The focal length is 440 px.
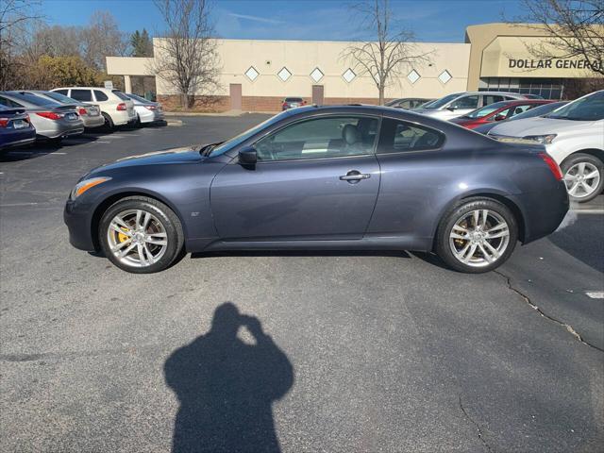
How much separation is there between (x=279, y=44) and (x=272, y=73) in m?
2.59

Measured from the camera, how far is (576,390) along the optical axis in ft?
8.34

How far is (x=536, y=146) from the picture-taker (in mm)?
4336

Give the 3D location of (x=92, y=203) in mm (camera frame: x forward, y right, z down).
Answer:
(3957, -1892, -208)

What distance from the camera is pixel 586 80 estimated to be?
34656mm

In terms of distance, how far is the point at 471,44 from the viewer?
41.0m

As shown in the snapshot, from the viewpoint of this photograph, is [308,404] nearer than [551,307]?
Yes

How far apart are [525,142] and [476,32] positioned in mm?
42449

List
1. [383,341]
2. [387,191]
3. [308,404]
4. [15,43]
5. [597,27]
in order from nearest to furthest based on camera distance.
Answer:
[308,404]
[383,341]
[387,191]
[597,27]
[15,43]

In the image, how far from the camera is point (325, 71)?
41375 mm

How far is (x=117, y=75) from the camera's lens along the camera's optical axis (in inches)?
1763

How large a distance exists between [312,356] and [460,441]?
1.00 metres

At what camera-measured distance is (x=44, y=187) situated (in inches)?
314

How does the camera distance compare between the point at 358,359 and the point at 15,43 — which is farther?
the point at 15,43

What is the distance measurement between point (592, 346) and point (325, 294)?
192 centimetres

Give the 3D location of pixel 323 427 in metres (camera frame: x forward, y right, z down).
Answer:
(2.23, 0.11, 1.02)

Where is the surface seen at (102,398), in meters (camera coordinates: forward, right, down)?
(2.43, -1.11, 0.95)

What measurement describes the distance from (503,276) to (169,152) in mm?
3548

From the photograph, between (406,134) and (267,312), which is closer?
(267,312)

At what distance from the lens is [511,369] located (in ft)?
8.93

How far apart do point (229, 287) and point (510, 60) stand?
4308 centimetres

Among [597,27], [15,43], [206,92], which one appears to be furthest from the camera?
[206,92]

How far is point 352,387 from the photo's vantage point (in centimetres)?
254
